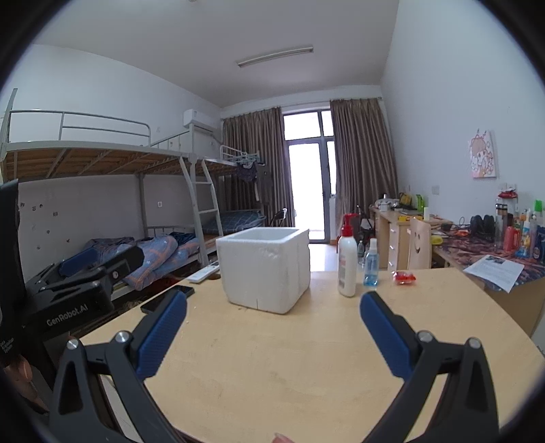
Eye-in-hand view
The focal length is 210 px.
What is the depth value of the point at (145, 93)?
Estimated at 2129mm.

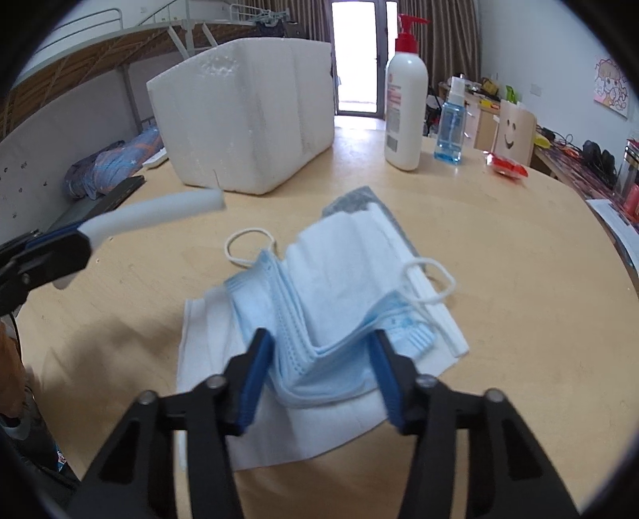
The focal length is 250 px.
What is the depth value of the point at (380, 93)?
Estimated at 2695mm.

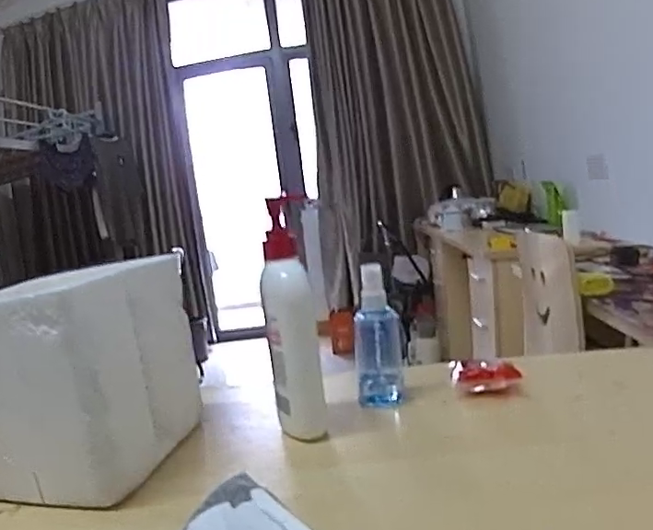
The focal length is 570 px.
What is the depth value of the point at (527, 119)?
Estimated at 2766mm.

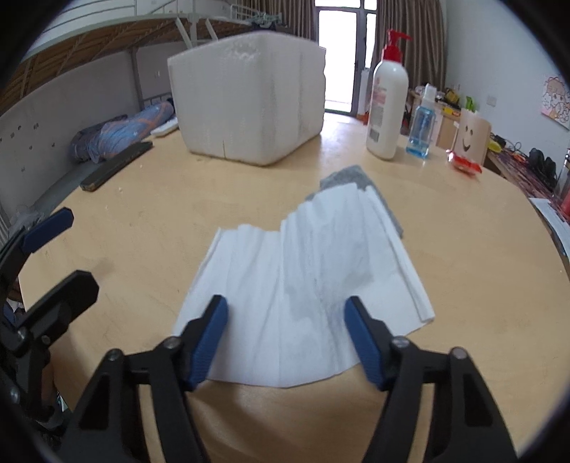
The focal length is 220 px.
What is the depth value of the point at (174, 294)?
Estimated at 134mm.

